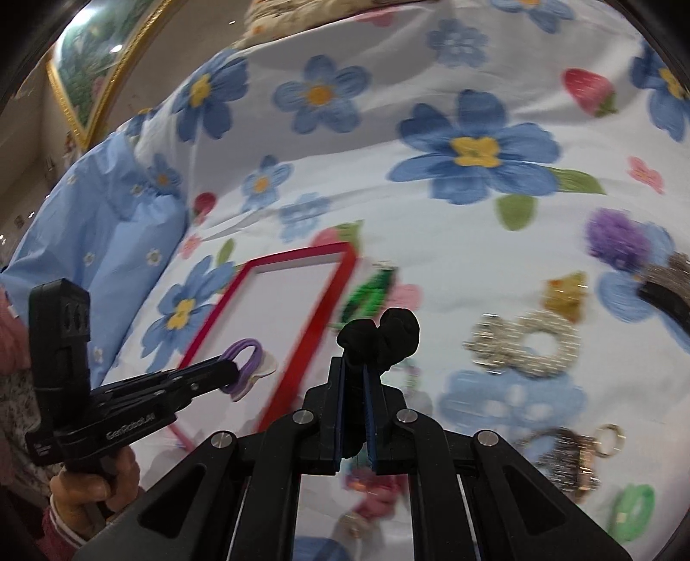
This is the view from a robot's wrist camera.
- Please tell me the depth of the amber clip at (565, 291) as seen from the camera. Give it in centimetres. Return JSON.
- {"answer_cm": 15.7}
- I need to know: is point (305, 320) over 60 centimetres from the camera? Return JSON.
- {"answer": false}
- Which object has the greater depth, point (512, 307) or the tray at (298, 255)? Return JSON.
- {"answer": "tray at (298, 255)"}
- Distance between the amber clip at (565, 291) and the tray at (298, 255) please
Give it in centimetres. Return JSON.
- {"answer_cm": 32.6}
